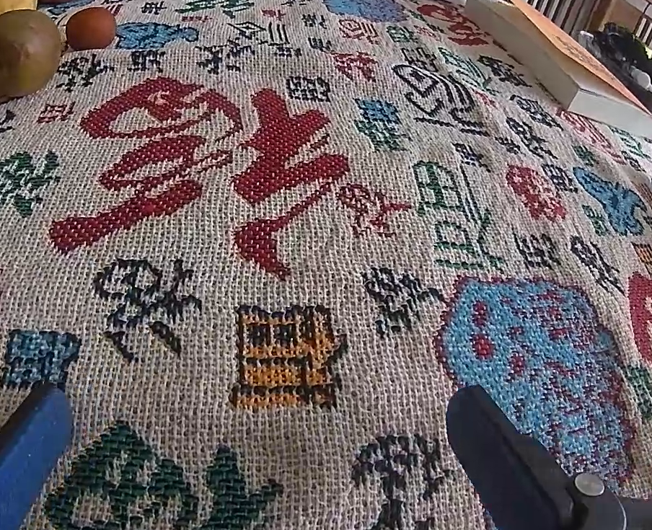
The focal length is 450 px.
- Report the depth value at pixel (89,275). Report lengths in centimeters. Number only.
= 12.6
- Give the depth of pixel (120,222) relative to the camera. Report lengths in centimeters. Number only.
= 14.3
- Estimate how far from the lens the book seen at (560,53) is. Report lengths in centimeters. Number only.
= 32.1
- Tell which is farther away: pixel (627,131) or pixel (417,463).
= pixel (627,131)
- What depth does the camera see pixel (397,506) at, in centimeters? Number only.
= 10.5
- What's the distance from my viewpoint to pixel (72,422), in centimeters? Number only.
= 9.7
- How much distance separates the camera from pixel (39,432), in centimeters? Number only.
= 7.7
